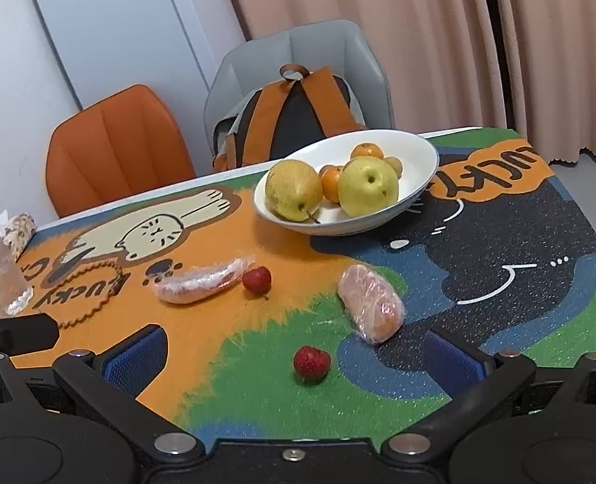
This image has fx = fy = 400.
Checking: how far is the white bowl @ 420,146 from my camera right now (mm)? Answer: 424 mm
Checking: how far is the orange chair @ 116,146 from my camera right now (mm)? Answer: 1145 mm
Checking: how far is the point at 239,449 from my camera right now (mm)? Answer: 58 mm
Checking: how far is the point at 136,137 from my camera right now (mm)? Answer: 1127 mm
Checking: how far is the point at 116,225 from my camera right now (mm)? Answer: 604 mm
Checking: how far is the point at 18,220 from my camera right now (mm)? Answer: 691 mm
